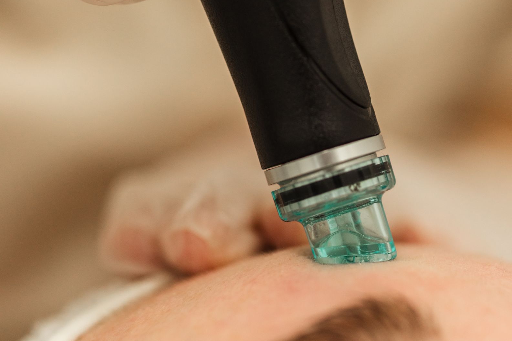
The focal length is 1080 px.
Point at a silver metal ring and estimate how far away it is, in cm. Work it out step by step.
Position in the image: (325, 160)
Edges: (266, 177), (383, 140)
Span in pixels = √((383 - 266)² + (177 - 140)²) = 123 px
Real span ≈ 2.5 cm
Depth = focal length × real span / span in pixels = 1080 × 2.5 / 123 = 22.0 cm
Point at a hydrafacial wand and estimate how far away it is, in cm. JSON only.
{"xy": [297, 79], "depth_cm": 22.0}
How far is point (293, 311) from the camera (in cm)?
23.0
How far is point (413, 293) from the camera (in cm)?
23.2
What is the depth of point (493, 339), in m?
0.231
